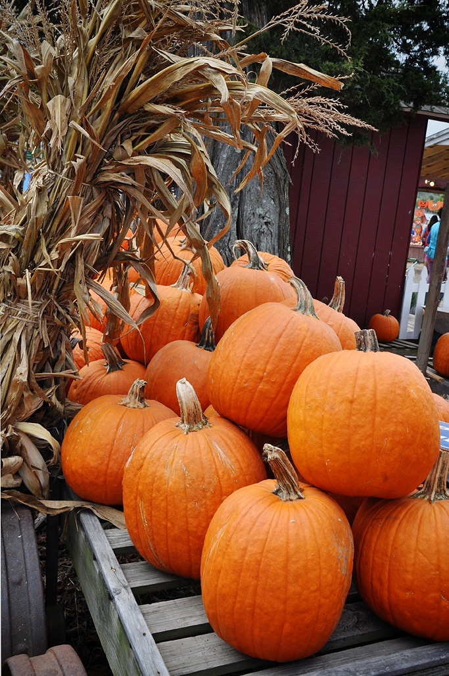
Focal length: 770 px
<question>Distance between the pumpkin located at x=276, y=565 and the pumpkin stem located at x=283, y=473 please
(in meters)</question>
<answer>about 0.16 m</answer>
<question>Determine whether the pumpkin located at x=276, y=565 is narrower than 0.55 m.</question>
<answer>yes</answer>
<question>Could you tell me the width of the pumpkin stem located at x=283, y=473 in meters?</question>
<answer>about 0.04 m</answer>
